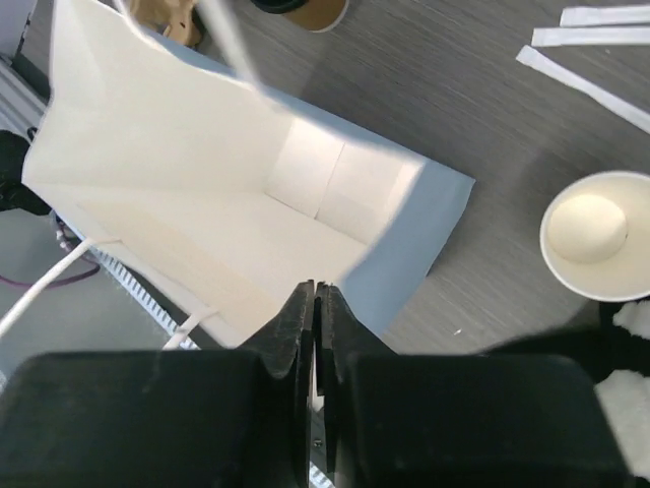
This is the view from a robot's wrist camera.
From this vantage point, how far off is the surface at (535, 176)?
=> 14.3 inches.
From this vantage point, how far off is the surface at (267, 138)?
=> 15.4 inches.
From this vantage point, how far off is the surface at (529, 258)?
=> 14.6 inches.
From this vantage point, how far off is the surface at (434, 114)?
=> 15.4 inches.
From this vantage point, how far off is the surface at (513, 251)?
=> 14.8 inches.
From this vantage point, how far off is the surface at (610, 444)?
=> 1.2 inches.
